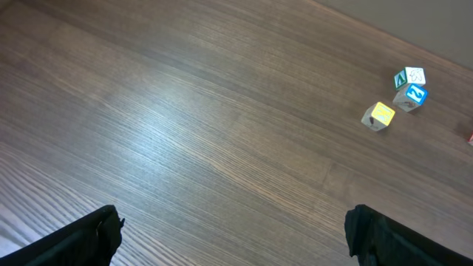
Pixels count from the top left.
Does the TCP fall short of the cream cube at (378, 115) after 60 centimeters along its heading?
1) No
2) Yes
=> 1
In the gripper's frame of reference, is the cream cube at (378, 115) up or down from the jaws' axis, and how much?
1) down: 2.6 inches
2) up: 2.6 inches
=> 1
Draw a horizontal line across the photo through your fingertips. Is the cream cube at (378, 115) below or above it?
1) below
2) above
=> 2
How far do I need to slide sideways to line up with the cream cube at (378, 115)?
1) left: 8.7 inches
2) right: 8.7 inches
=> 2
